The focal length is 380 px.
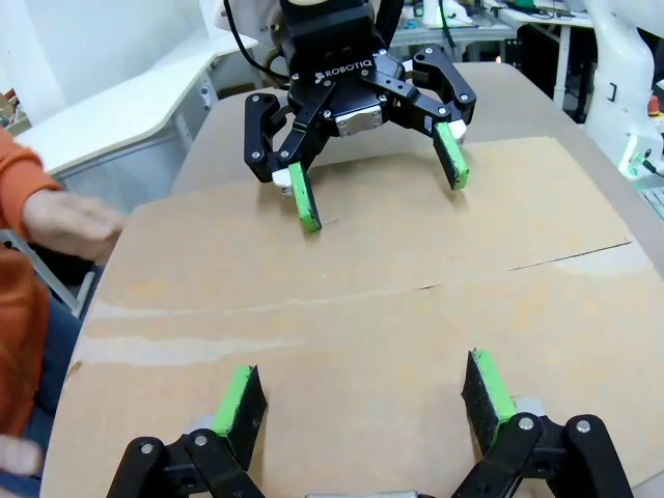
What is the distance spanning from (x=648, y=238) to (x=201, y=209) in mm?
425

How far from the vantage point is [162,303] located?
0.678 feet

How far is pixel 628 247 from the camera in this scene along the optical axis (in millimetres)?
164

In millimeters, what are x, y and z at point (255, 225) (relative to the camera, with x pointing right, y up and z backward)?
(-50, 19, -243)

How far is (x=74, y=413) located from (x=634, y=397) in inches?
10.46

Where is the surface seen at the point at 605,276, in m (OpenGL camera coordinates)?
(0.139, -0.011, -0.156)

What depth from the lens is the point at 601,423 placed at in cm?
7.9

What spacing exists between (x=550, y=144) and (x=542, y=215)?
9.7 cm

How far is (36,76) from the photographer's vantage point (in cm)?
108.1

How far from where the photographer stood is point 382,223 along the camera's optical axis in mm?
224

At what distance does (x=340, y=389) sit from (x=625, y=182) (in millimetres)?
429

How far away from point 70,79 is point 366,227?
1.672m

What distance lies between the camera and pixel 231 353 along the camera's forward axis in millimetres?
175

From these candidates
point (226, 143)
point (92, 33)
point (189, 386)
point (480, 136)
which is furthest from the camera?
point (92, 33)

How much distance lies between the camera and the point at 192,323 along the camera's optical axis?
7.55 inches

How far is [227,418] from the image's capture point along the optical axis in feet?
0.351

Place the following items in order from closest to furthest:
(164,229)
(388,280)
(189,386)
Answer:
(189,386) → (388,280) → (164,229)

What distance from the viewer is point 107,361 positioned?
181mm

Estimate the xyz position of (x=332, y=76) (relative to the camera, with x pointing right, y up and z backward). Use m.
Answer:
(0.000, 0.120, -0.236)

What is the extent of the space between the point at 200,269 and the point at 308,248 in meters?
0.068

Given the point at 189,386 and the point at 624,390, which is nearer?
the point at 624,390

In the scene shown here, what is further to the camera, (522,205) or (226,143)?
(226,143)

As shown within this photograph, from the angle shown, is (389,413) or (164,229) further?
(164,229)
